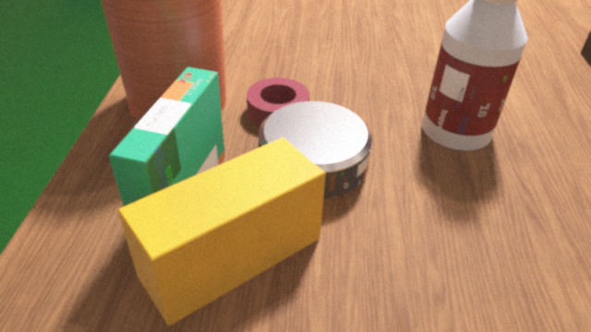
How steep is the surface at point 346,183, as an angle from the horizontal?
about 90°

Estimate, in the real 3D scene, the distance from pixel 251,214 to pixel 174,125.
about 2.9 inches

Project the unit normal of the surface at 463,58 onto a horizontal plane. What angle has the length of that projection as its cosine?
about 1°

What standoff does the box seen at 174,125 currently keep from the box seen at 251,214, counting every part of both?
about 0.2 inches

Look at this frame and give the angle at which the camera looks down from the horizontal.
about 41°

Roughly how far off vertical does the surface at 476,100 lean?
about 0°

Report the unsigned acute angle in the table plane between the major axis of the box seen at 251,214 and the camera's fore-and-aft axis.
about 52°

